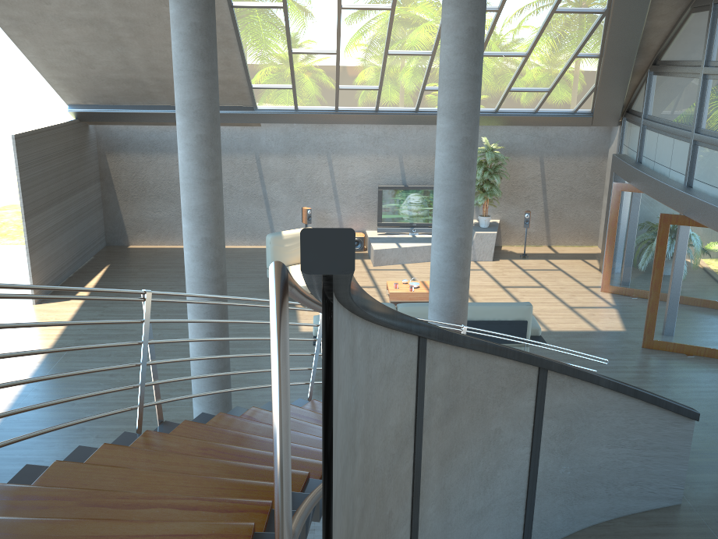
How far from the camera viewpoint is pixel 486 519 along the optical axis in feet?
16.8

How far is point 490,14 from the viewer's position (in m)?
9.94

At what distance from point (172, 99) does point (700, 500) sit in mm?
10506

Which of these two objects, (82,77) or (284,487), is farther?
(82,77)

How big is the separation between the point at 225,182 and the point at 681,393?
9705mm

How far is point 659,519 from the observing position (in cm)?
627

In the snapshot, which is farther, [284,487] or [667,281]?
[667,281]

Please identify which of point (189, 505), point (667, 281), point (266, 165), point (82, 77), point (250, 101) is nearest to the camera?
point (189, 505)

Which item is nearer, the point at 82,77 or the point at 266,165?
the point at 82,77

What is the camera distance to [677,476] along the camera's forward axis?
6367 mm

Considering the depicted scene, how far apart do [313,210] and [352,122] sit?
2333 mm

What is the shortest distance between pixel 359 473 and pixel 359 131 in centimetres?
1221

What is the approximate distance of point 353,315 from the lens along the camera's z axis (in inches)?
94.5

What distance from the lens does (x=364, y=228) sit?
49.4 feet

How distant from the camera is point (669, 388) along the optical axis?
8.77 metres

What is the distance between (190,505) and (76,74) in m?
11.1

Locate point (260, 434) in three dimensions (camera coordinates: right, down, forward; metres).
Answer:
(-0.56, 0.94, 3.93)

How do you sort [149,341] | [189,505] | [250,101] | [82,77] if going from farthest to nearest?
[250,101]
[82,77]
[149,341]
[189,505]

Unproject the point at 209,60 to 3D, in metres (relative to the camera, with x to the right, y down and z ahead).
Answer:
(-1.28, -1.78, 5.86)

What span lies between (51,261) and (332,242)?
11.9 meters

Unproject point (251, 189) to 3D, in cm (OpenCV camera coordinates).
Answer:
(-229, -169, 1469)

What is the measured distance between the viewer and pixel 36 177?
11331 millimetres

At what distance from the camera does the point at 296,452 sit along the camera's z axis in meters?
3.54
